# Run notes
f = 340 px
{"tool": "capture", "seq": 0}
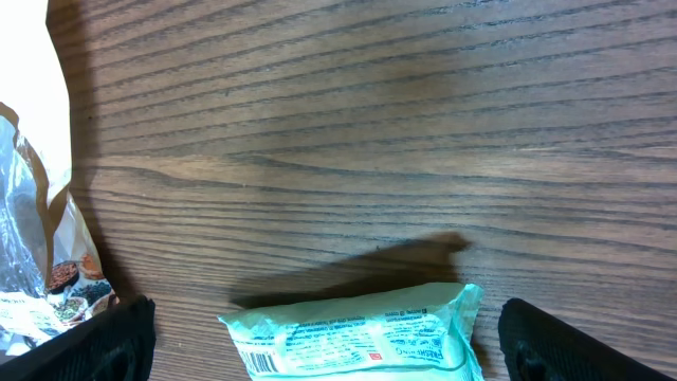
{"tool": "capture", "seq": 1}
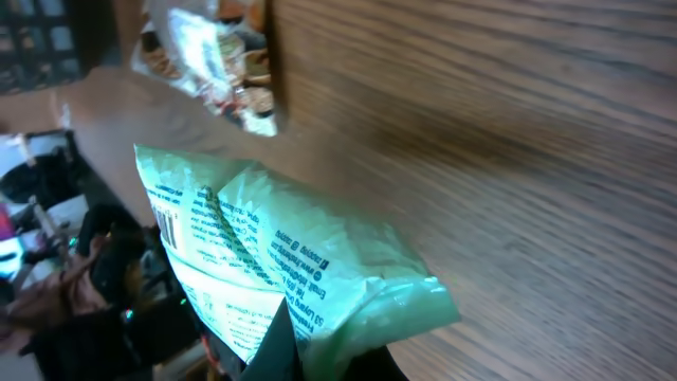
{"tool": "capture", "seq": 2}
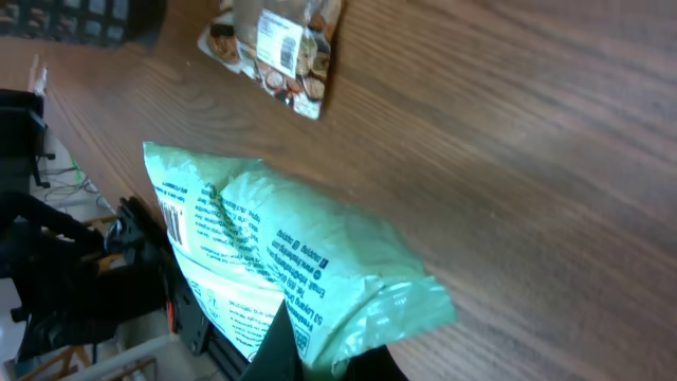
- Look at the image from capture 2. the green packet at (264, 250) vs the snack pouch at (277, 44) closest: The green packet
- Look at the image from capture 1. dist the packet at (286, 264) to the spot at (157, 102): 34.5 centimetres
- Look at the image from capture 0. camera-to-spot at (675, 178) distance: 12.2 centimetres
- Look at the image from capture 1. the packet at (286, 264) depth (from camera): 8.2 centimetres
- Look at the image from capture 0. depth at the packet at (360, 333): 14.2 centimetres
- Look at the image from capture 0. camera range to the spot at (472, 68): 12.5 centimetres
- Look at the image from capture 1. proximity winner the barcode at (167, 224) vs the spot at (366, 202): The barcode at (167, 224)
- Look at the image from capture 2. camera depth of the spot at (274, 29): 26.9 centimetres
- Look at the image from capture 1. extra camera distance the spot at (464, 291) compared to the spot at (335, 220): 8.3 centimetres
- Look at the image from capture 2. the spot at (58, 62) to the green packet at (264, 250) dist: 80.3 centimetres
